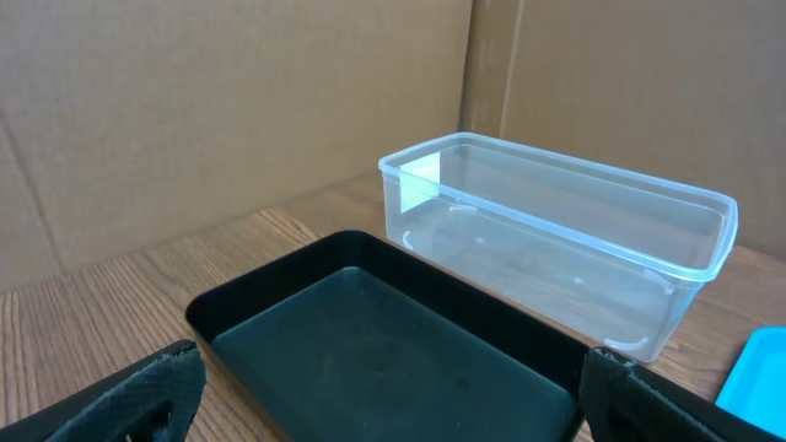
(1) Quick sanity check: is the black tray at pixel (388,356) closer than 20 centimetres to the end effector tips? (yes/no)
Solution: no
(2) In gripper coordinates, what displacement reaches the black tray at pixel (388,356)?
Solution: 0.4 centimetres left, then 16.8 centimetres down, then 17.2 centimetres forward
